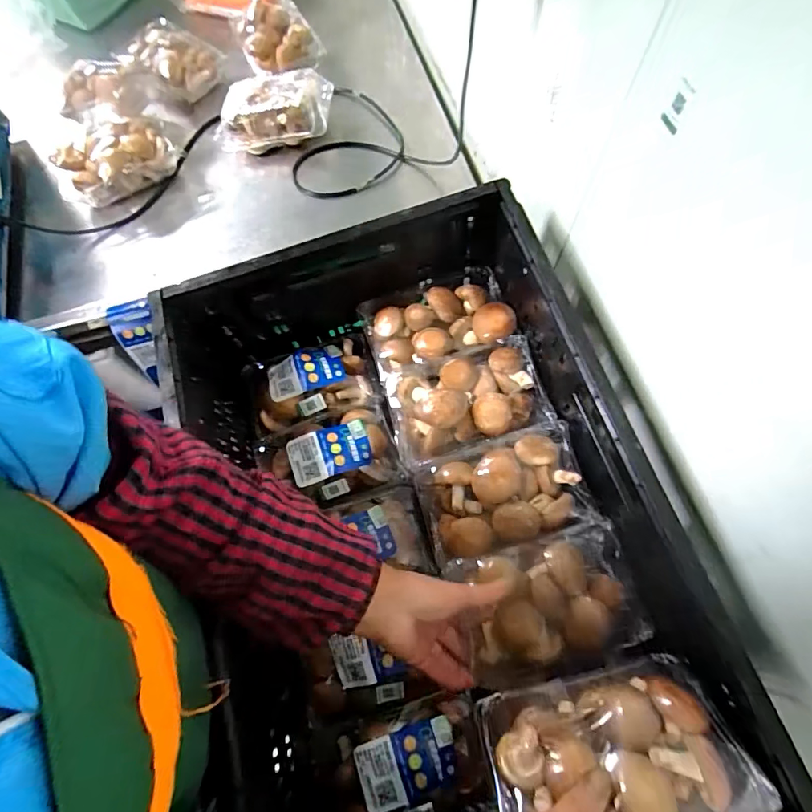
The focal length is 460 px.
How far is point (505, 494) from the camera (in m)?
0.46
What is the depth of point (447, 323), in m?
0.54
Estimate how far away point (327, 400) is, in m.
0.58
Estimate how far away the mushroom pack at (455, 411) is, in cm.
54.3
